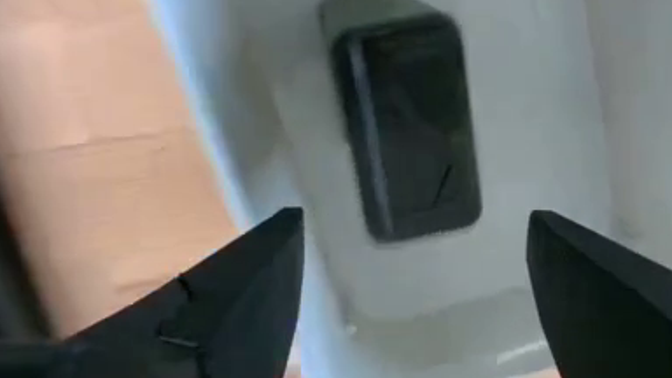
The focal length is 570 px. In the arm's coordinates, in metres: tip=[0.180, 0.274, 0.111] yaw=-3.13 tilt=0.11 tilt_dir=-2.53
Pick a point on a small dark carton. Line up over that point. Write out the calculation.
Small dark carton: at (401, 132)
Spot straight below the gripper: (390, 173)
Error right in the image ≈ 0.002 m
Error up in the image ≈ 0.011 m
Image right, in the arm's axes = (cos(yaw), sin(yaw)) = (cos(-3.13), sin(-3.13)) = (-1.000, -0.012)
Image up, in the arm's axes = (-sin(yaw), cos(yaw)) = (0.012, -1.000)
Move = error right × image right + error up × image up = 0.002 × (-1.000, -0.012) + 0.011 × (0.012, -1.000) = (-0.002, -0.011) m
Target = tip + move = (0.180, 0.274) + (-0.002, -0.011) = (0.178, 0.263) m
Distance to move = √((-0.002)² + (-0.011)²) = 0.011 m
Lined up to begin with (within 0.02 m)? 0.011 < 0.02, so yes
